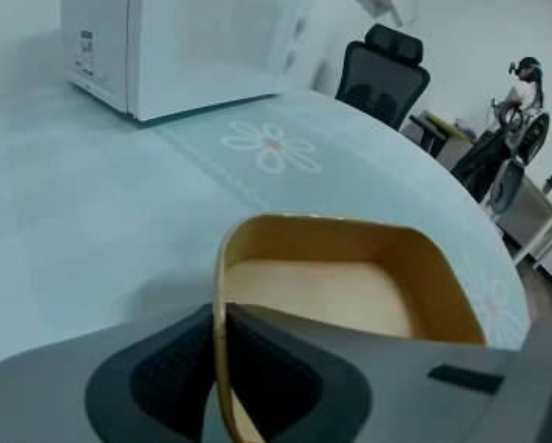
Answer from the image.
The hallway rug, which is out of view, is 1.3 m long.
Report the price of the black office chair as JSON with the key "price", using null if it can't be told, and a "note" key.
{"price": null, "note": "The photo doesn't show what the chair cost."}
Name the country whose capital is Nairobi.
Nairobi is the capital of Kenya.
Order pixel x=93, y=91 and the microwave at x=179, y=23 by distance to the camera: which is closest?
The microwave at x=179, y=23, I think.
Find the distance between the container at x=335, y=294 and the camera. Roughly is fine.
Estimated at 18 cm.
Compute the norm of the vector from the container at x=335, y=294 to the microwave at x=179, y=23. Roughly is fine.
Around 32 cm, point to point.
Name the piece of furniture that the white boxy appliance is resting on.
A table
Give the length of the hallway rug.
1.3 m
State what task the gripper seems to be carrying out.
Handling a tan, open-topped container
